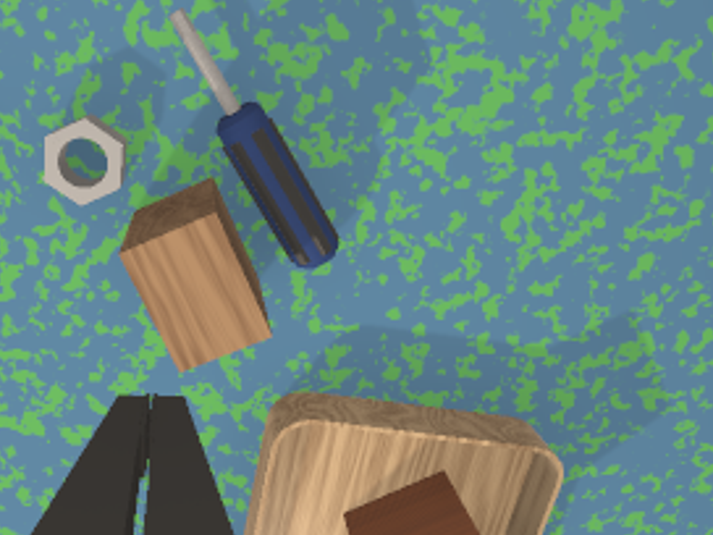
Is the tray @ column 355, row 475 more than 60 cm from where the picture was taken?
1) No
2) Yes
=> 1
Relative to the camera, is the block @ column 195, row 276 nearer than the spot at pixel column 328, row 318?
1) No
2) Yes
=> 2
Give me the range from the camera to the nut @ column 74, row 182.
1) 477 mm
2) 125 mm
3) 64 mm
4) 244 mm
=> 4
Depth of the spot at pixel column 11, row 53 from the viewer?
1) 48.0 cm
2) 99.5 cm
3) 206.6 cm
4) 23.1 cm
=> 4
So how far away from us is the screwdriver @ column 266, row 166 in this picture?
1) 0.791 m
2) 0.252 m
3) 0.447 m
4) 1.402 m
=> 2
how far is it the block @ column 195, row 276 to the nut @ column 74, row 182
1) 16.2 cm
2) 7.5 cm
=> 2
